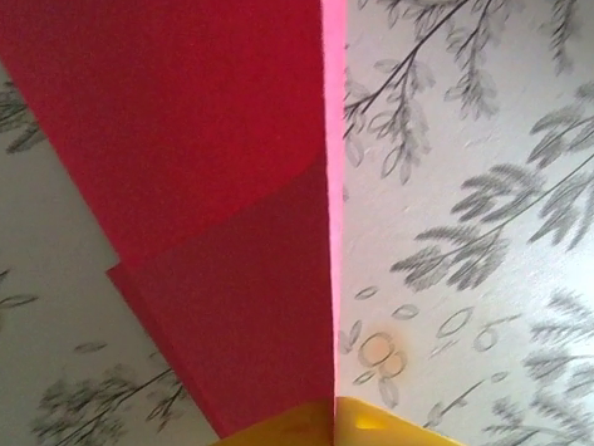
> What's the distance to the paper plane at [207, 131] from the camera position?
107 mm
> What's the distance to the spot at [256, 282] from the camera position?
111 mm
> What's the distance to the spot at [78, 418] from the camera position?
106 mm
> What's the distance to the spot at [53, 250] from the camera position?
103 mm
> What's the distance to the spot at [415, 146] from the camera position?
122 mm
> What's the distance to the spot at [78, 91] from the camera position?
102 mm
